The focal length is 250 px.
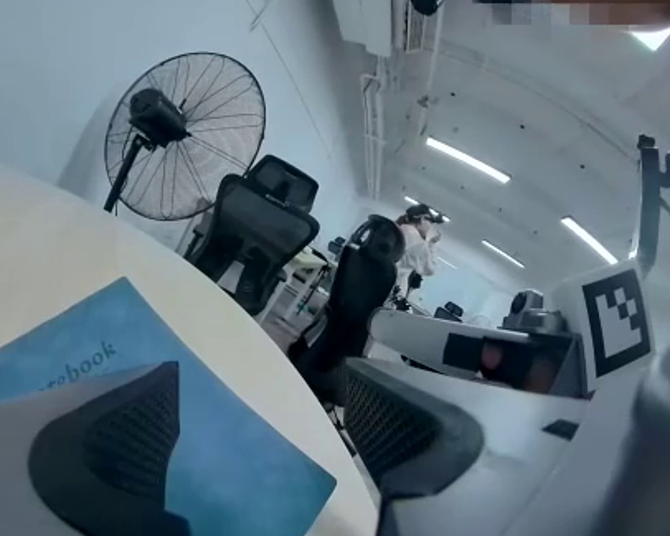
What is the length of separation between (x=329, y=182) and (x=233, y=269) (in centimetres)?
390.0

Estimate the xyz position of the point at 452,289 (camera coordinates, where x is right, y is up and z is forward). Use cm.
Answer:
(261.6, -49.9, 560.5)

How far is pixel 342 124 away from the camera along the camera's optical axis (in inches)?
145.48

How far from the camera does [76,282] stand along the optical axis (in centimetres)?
21.2

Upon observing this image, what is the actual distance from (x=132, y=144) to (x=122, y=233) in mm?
546

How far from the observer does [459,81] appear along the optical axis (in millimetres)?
2774

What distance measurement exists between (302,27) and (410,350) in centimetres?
271.0

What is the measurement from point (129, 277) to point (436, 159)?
5.935 metres

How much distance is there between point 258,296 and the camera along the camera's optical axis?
4.403 ft

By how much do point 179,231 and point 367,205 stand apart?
524.3cm

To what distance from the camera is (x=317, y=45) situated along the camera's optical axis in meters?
2.014

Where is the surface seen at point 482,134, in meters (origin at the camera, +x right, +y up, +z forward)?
(2.497, 2.023, 3.618)

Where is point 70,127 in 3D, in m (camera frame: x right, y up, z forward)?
(-1.238, 0.671, 0.630)

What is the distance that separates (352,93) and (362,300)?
11.763 feet

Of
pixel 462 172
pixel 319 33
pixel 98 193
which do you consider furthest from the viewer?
pixel 462 172

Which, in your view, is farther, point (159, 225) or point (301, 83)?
point (301, 83)

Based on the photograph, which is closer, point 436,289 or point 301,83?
point 301,83

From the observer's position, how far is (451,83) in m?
2.881

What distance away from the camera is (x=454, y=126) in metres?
3.779

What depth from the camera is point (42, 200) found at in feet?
0.863

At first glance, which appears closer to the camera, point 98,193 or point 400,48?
point 98,193

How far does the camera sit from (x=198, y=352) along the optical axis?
11.44 inches

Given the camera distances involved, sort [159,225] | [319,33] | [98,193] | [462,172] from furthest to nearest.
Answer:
[462,172], [319,33], [159,225], [98,193]
